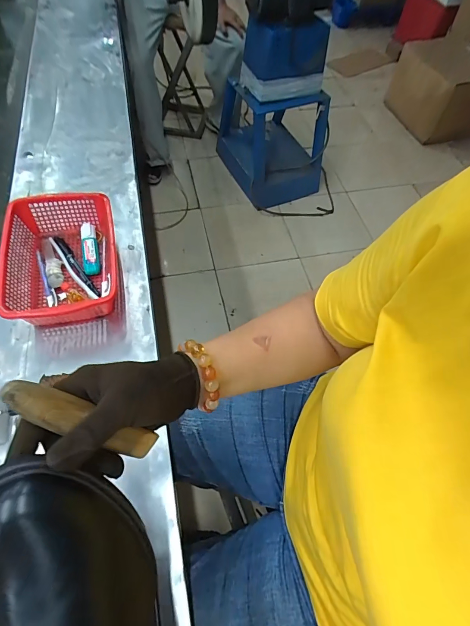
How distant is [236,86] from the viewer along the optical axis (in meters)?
1.565

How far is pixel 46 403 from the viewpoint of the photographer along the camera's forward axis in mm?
221

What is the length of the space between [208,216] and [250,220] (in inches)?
8.19

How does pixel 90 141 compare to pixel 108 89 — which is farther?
pixel 108 89

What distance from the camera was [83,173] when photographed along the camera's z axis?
675 mm

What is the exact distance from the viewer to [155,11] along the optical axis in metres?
1.354

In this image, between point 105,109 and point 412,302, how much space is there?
850 mm

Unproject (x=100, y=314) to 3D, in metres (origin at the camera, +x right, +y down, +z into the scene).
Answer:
(-0.204, 0.003, 0.518)

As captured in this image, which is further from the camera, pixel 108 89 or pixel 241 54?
pixel 241 54

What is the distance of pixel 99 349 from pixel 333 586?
1.297 feet

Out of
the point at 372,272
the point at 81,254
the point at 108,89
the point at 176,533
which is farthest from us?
the point at 108,89

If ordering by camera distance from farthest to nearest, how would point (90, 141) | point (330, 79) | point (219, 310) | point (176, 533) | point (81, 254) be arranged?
1. point (330, 79)
2. point (219, 310)
3. point (90, 141)
4. point (81, 254)
5. point (176, 533)

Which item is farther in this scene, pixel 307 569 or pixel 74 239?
pixel 74 239

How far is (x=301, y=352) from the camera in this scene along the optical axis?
344 millimetres

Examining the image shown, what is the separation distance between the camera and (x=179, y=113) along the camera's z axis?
2.040m

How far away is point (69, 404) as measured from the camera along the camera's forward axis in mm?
232

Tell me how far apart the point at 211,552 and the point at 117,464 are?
0.291 m

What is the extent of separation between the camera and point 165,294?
1.472m

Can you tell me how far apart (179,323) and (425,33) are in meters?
2.388

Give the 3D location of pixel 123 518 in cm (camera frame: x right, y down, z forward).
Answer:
(-7.8, 14.5, 24.1)

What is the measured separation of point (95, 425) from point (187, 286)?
4.268 feet

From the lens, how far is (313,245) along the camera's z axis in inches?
64.85

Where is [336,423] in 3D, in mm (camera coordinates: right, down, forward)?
(78, 84, 262)
